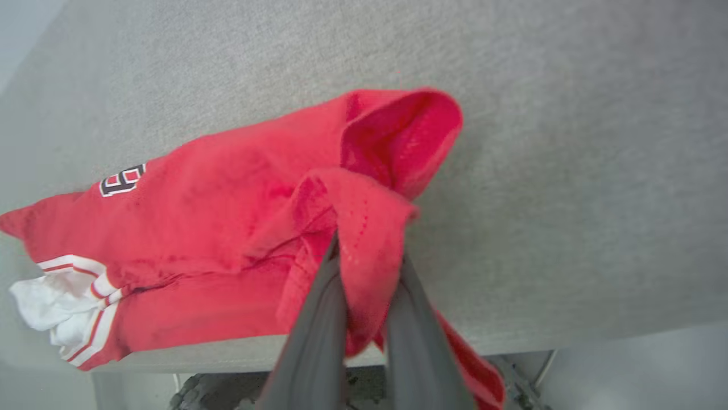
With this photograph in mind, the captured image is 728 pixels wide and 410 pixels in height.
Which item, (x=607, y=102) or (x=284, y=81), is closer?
(x=607, y=102)

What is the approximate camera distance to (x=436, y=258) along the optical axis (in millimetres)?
144

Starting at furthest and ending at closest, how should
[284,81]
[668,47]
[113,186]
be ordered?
1. [113,186]
2. [284,81]
3. [668,47]

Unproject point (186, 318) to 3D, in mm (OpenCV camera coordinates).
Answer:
(-127, 83, 196)

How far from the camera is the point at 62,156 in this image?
0.28 m

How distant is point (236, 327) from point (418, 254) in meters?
0.14

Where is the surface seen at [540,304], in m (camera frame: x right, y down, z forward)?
(0.082, 0.047, 0.127)

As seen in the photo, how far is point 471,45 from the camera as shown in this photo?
134 mm

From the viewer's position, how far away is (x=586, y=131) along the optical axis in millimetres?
120

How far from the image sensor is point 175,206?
18.8cm

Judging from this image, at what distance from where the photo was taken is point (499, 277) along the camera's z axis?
13.3cm

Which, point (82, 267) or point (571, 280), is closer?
point (571, 280)

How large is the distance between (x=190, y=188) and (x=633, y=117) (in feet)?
0.78

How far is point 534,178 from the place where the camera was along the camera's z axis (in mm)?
127

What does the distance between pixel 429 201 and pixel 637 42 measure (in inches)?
4.38

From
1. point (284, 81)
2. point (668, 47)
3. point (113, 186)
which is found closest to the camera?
point (668, 47)

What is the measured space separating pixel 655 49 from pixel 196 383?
0.72 meters

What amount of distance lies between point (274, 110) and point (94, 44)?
0.26m

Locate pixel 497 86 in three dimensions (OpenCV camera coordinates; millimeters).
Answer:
(64, -55, 131)

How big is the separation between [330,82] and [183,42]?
0.14 metres

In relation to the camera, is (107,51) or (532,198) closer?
(532,198)

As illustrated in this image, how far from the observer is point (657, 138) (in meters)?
0.11

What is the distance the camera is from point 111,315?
231mm
